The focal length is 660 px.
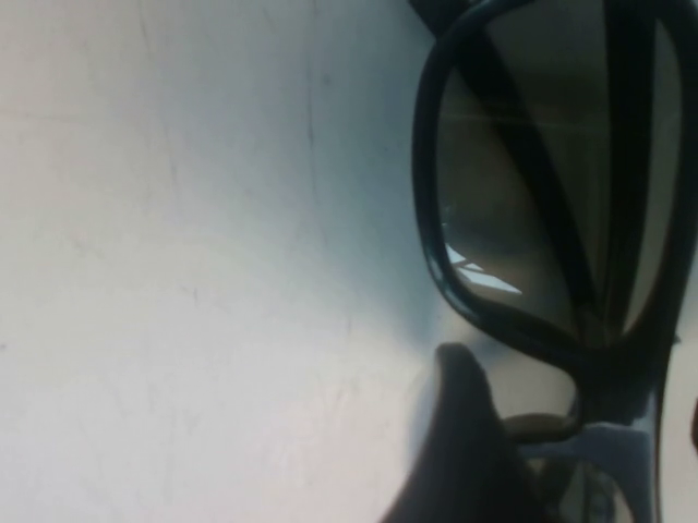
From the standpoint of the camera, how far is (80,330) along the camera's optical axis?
141 millimetres

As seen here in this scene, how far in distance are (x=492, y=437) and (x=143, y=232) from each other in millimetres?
84

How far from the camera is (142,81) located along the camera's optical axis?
5.00 inches

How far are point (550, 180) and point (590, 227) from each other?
0.012 m

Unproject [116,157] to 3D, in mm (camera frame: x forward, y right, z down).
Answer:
(131, -45, -23)

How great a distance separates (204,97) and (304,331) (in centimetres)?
5.3

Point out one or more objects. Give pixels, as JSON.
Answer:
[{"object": "glasses", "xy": [524, 218]}]

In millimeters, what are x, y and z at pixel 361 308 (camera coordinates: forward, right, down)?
(143, 3, 7)

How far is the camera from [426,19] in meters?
0.125

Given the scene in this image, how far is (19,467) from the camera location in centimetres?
15.0

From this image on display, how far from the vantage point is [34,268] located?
0.448 ft

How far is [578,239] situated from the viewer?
0.131 m

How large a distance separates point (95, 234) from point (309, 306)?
0.151 ft

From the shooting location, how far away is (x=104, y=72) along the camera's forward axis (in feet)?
0.414

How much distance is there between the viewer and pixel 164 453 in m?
0.151
